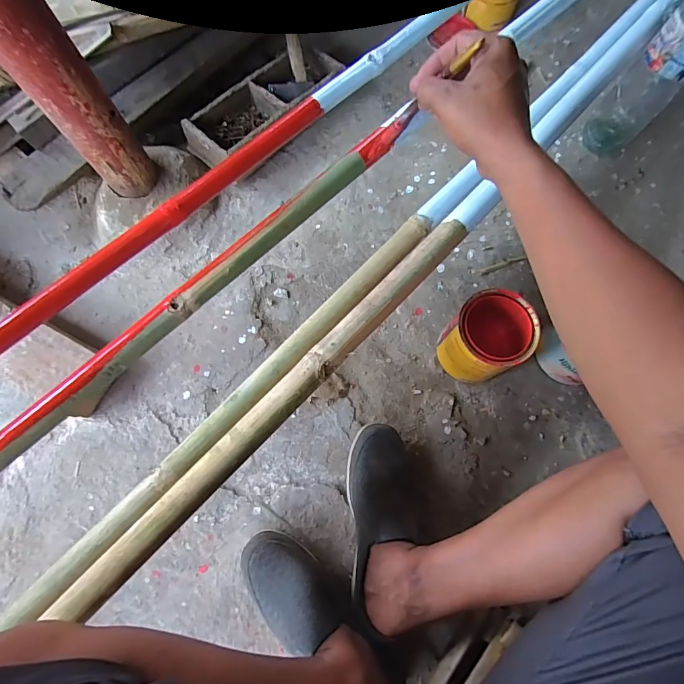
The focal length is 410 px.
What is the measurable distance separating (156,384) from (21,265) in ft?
1.06

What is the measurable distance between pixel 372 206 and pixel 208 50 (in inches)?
15.18

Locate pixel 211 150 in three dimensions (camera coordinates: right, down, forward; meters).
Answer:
(-0.218, -0.321, 0.680)

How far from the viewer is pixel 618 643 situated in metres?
0.33

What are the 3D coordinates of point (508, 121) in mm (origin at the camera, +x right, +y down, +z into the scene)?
(131, -174, 320)

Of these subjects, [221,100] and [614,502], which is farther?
[221,100]

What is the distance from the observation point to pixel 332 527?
0.60 metres

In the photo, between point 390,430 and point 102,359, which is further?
point 390,430

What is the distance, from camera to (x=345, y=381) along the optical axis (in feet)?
2.16

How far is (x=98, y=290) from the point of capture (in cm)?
67.1

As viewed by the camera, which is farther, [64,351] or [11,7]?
[64,351]

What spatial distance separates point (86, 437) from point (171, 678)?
43.0 centimetres

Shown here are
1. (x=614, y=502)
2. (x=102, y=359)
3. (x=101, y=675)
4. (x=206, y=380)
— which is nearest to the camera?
(x=101, y=675)

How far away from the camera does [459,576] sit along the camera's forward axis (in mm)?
451

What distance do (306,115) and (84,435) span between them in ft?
1.92

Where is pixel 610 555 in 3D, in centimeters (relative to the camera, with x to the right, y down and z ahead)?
(23.9, 19.0, 36.3)

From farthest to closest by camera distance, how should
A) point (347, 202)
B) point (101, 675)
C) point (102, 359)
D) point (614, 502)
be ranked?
point (347, 202)
point (102, 359)
point (614, 502)
point (101, 675)

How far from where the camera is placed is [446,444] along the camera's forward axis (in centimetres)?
63.1

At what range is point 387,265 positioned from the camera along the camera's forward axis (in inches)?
20.46

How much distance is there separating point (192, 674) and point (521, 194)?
46.2cm

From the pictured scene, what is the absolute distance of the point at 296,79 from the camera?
2.435 ft

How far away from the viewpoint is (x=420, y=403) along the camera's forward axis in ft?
2.13

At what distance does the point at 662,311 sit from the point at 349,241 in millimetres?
521
